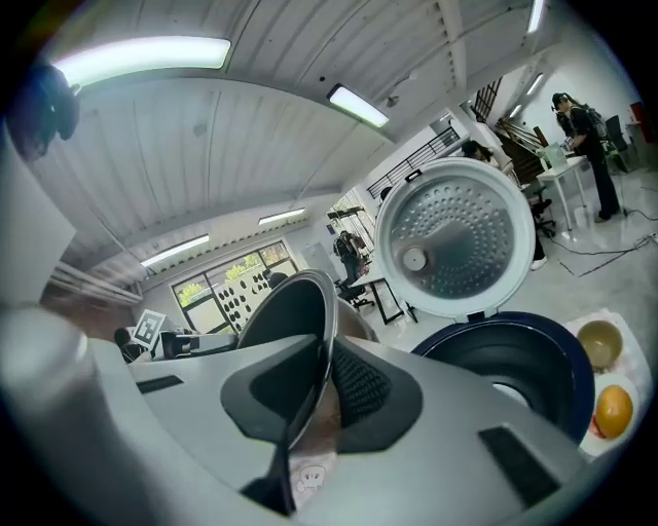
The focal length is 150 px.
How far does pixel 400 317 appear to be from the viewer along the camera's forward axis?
1.92 metres

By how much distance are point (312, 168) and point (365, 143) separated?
115.0 centimetres

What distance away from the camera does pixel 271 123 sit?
1.38 meters

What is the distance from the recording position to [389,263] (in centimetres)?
28.9

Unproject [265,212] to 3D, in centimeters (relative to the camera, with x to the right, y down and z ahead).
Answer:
(-141.5, -109.6, 330.1)

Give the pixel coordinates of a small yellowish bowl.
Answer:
(600, 343)

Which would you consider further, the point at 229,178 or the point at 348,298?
the point at 348,298

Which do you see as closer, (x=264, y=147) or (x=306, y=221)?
(x=264, y=147)

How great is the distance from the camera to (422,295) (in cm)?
26.7

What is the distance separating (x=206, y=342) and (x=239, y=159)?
2260mm

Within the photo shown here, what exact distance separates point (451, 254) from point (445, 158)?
15.3 centimetres

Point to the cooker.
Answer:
(515,360)

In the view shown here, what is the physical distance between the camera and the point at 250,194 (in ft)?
8.21

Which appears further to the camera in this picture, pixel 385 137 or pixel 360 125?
pixel 385 137

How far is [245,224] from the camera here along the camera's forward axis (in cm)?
340.3

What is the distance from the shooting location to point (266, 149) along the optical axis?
5.709 feet

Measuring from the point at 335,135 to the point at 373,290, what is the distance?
240.5 centimetres

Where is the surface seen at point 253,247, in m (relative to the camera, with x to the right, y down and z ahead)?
(-2.270, -0.401, 4.440)

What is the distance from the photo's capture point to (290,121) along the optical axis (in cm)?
147.1
